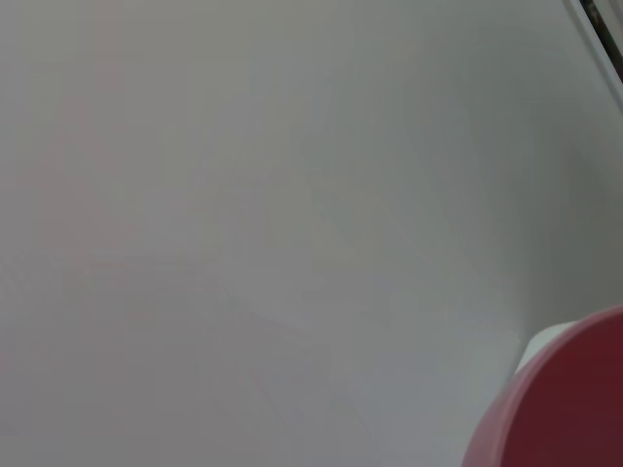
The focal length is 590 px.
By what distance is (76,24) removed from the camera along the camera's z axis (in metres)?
0.397

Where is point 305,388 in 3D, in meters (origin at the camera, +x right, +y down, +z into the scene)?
(0.000, 0.113, 0.437)

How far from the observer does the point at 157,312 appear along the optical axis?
37.6 cm

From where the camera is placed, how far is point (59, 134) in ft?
1.211

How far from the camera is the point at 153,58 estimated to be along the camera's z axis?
1.413ft

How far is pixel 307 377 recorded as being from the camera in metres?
0.441

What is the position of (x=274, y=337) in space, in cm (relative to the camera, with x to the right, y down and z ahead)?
(-2.2, 7.4, 43.2)

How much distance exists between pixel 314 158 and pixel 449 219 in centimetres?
18.9

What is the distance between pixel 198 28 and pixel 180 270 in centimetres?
19.9

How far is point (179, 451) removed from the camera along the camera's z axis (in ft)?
1.185

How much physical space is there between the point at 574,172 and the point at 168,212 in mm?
691

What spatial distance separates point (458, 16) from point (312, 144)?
0.382 metres

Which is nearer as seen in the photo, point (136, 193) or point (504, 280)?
point (136, 193)

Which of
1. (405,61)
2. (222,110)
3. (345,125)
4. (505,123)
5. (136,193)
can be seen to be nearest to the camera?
(136,193)

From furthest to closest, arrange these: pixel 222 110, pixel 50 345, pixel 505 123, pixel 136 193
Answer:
pixel 505 123
pixel 222 110
pixel 136 193
pixel 50 345

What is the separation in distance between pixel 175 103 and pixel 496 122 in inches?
18.68

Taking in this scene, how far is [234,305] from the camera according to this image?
41.6 cm

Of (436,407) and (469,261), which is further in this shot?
(469,261)

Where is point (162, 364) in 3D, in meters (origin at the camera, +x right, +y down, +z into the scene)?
(-0.089, 0.080, 0.370)

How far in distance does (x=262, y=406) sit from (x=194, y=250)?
0.117 m

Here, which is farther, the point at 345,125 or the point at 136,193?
the point at 345,125

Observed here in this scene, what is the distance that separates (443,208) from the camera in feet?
2.051

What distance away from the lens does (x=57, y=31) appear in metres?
0.387
